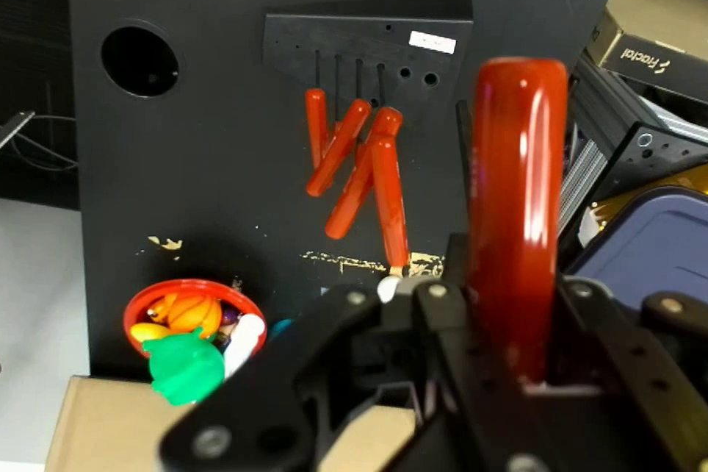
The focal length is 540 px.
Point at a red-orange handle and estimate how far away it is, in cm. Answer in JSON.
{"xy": [317, 125], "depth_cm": 37.0}
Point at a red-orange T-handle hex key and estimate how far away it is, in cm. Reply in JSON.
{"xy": [520, 114], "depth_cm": 12.0}
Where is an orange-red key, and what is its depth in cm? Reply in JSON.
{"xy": [357, 114], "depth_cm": 34.7}
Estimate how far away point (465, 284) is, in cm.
13.0
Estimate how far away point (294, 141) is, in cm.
60.1
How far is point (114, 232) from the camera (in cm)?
66.2
